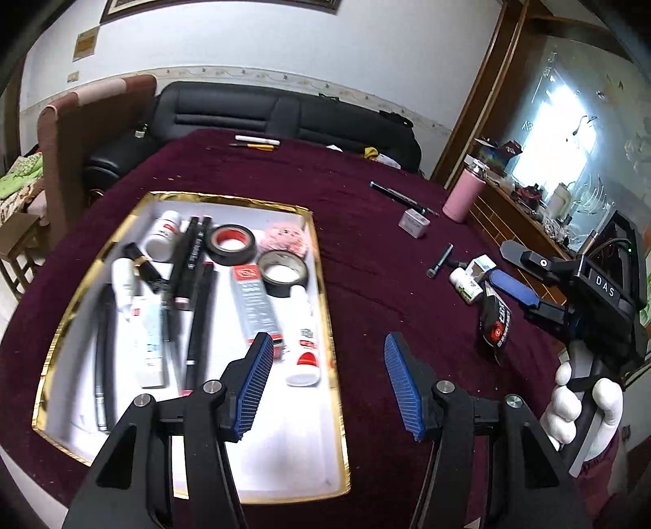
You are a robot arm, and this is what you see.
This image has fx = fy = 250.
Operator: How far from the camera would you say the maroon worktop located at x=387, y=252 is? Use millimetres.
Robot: 376
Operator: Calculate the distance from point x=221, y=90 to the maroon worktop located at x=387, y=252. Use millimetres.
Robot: 1474
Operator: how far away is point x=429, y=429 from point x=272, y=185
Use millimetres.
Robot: 444
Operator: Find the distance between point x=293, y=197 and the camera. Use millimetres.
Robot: 416
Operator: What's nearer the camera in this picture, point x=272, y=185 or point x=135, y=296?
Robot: point x=135, y=296
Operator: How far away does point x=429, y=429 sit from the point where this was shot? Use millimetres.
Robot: 61
